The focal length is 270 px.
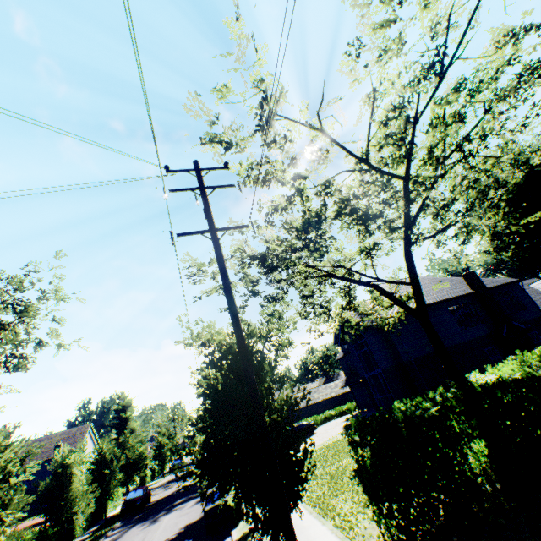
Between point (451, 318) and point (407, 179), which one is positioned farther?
point (451, 318)

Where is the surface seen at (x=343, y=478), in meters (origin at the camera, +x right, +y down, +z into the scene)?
(3.90, 11.07, 14.43)

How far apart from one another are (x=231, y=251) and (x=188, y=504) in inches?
818

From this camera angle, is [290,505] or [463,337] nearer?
[290,505]

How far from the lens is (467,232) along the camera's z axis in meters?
11.6

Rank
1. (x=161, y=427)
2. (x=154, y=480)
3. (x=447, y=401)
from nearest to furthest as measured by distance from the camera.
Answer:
(x=447, y=401), (x=154, y=480), (x=161, y=427)

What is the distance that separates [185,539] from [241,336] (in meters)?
14.6

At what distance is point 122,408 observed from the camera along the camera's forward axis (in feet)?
149

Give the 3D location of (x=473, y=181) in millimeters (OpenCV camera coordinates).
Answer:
(7128, -3127, 9484)

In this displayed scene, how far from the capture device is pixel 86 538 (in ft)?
67.9

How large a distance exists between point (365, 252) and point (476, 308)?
49.9 feet

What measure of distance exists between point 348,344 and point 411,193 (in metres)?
16.3

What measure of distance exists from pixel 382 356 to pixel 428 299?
697cm

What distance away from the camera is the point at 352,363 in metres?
35.6

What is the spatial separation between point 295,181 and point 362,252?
5378 mm

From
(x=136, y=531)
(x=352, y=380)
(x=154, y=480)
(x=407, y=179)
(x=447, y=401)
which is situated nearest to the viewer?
(x=447, y=401)

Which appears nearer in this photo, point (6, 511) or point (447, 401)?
point (447, 401)

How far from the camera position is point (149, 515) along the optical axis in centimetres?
2197

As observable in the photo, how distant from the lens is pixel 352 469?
15.1 m

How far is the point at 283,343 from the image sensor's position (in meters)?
40.1

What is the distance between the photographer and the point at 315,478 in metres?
16.1

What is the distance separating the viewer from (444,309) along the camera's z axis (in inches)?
869

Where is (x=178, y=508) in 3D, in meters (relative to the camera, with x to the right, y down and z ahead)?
(-7.04, 18.27, 20.77)
